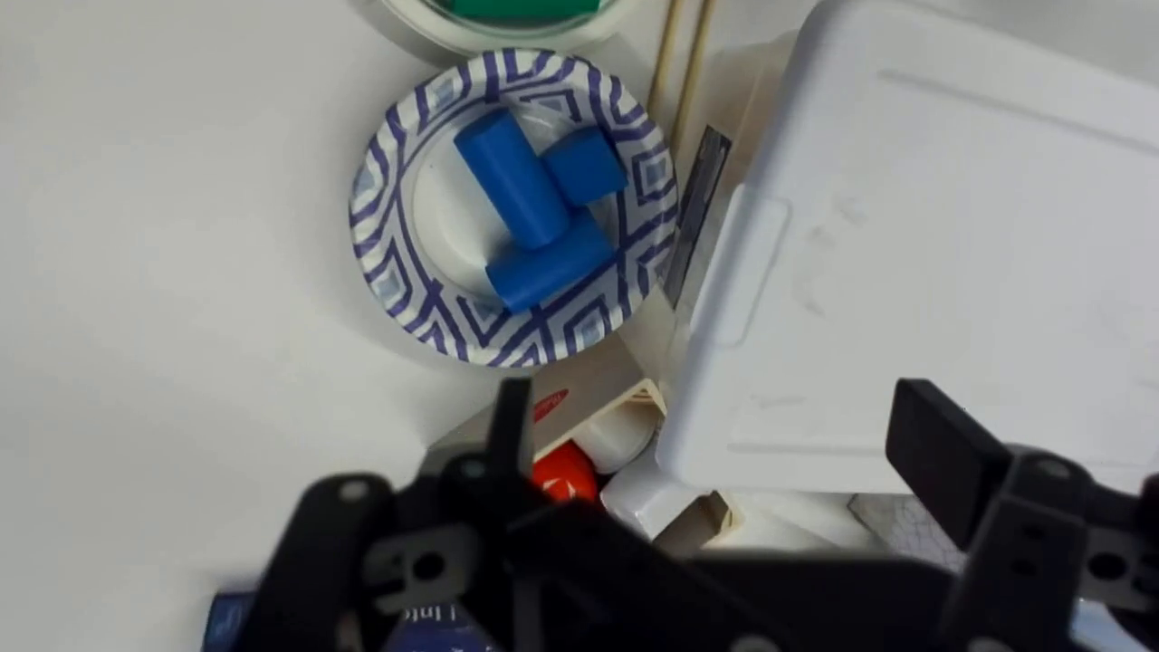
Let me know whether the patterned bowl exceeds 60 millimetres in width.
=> yes
